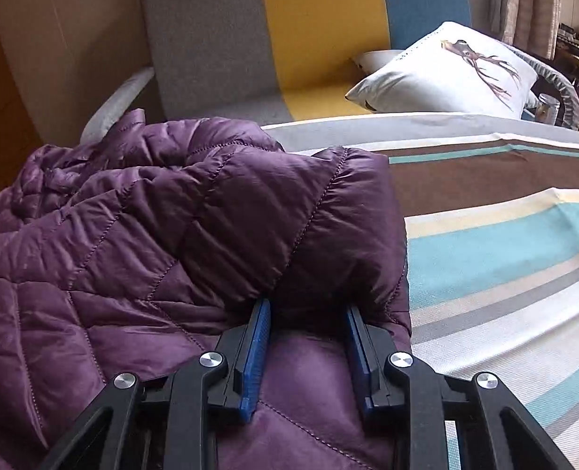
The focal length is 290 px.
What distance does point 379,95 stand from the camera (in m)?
0.467

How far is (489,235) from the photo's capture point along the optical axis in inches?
5.58

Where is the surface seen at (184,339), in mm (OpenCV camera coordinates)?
(-37, 37, 93)

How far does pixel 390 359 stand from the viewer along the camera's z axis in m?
0.067

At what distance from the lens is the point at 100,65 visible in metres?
0.873

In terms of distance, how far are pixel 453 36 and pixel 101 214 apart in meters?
0.760

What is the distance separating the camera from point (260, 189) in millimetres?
107

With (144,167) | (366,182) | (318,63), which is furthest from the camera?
(318,63)

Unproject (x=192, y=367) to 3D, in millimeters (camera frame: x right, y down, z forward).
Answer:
(-25, 34, 65)

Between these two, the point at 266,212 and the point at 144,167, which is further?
the point at 144,167

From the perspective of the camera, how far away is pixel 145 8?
22.63 inches

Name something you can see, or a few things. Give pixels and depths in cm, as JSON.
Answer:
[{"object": "white deer cushion", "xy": [446, 72], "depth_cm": 42.6}, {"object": "striped bedspread", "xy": [540, 260], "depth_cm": 12.4}]

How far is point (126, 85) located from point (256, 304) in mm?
745

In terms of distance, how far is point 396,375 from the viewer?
64mm

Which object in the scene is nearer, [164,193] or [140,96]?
[164,193]

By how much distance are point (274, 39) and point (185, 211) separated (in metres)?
0.792

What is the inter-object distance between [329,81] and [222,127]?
741 mm

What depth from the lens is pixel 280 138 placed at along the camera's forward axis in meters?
0.234
